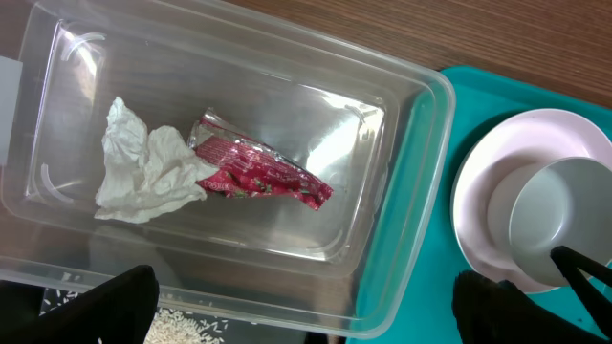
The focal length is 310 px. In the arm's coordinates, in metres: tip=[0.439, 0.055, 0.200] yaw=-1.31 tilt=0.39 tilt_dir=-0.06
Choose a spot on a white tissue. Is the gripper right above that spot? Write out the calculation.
White tissue: at (156, 168)
Where the gripper would land: (280, 193)
Error right in the image: about -0.096 m
Error up in the image: about 0.023 m
Image right, in the arm's axes = (cos(yaw), sin(yaw)) = (cos(-1.31), sin(-1.31)) = (0.258, -0.966)
Image up, in the arm's axes = (-sin(yaw), cos(yaw)) = (0.966, 0.258)
Move = error right * image right + error up * image up = -0.096 * (0.258, -0.966) + 0.023 * (0.966, 0.258) = (-0.003, 0.099) m
Goal = tip + move = (0.439, 0.055) + (-0.003, 0.099) = (0.436, 0.154) m
Length of the move = sqrt((-0.003)^2 + 0.099^2) = 0.099 m
Lined up (within 0.02 m)? 0.099 >= 0.02, so no
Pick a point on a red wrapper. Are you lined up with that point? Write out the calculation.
Red wrapper: at (258, 173)
Where the gripper would land: (280, 193)
Error right in the image: about -0.018 m
Error up in the image: about 0.018 m
Image right, in the arm's axes = (cos(yaw), sin(yaw)) = (cos(-1.31), sin(-1.31)) = (0.258, -0.966)
Image up, in the arm's axes = (-sin(yaw), cos(yaw)) = (0.966, 0.258)
Move = error right * image right + error up * image up = -0.018 * (0.258, -0.966) + 0.018 * (0.966, 0.258) = (0.013, 0.022) m
Goal = tip + move = (0.439, 0.055) + (0.013, 0.022) = (0.452, 0.077) m
Length of the move = sqrt(0.013^2 + 0.022^2) = 0.026 m
Lined up (within 0.02 m)? 0.026 >= 0.02, so no
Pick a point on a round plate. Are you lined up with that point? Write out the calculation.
Round plate: at (545, 135)
Where the gripper would land: (280, 193)
Error right in the image: about 0.270 m
Error up in the image: about 0.054 m
Image right, in the arm's axes = (cos(yaw), sin(yaw)) = (cos(-1.31), sin(-1.31)) = (0.258, -0.966)
Image up, in the arm's axes = (-sin(yaw), cos(yaw)) = (0.966, 0.258)
Move = error right * image right + error up * image up = 0.270 * (0.258, -0.966) + 0.054 * (0.966, 0.258) = (0.122, -0.247) m
Goal = tip + move = (0.439, 0.055) + (0.122, -0.247) = (0.561, -0.192) m
Length of the move = sqrt(0.122^2 + (-0.247)^2) = 0.275 m
Lined up (within 0.02 m)? 0.275 >= 0.02, so no
